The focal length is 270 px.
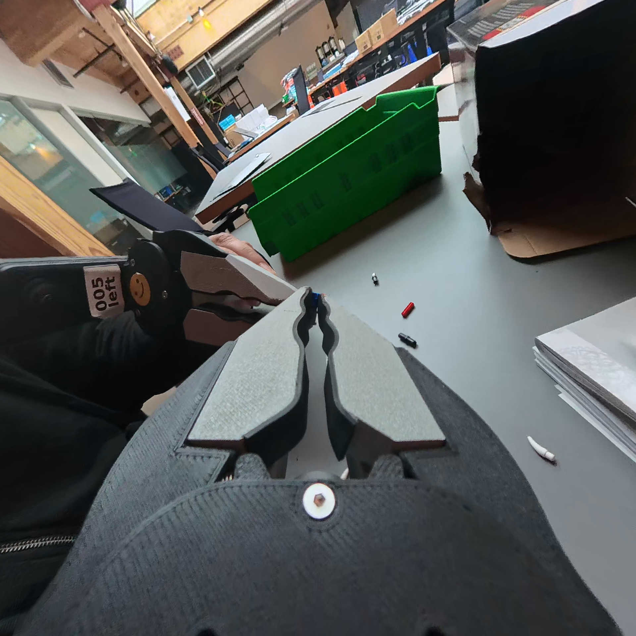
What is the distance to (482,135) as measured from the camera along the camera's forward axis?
0.215 metres

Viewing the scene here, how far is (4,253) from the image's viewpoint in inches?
28.08

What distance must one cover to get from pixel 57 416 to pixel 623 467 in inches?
17.85

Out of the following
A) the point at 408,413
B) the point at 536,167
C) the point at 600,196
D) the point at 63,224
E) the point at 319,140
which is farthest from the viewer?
the point at 63,224

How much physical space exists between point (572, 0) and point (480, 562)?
0.817ft

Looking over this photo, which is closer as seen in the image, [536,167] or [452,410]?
[452,410]

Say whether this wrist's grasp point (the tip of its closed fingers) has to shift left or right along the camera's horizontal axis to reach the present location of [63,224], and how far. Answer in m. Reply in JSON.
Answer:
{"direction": "left", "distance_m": 0.759}

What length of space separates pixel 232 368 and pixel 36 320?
0.153 m

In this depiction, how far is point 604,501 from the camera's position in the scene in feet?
0.379

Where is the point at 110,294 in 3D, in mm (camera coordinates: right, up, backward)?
(-157, 18, -202)

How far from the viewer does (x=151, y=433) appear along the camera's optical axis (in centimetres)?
6.5

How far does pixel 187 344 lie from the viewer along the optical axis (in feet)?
0.656

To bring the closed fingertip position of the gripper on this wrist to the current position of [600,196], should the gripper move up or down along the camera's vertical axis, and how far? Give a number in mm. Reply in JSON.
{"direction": "up", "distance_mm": 87}

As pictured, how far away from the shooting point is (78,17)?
3.247 meters

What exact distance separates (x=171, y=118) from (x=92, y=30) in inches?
66.23

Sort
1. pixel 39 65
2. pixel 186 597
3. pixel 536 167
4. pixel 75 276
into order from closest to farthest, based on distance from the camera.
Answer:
pixel 186 597 < pixel 75 276 < pixel 536 167 < pixel 39 65

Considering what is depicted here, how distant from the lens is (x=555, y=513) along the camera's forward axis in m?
0.120

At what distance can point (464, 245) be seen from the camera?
0.877 ft

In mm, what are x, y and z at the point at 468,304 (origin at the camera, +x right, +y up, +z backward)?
(123, 11, -218)

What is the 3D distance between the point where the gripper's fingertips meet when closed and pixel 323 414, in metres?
0.109

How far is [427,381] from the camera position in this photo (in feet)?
0.265

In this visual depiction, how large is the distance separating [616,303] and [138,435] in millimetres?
252

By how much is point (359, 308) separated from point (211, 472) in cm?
23.5

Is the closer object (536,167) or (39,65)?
(536,167)

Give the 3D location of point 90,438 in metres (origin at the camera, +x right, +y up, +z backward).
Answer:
(-0.257, -0.136, -0.303)

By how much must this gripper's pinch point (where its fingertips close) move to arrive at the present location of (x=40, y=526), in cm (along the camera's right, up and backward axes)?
(-23.4, -19.0, -7.2)

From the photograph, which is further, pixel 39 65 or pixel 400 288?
pixel 39 65
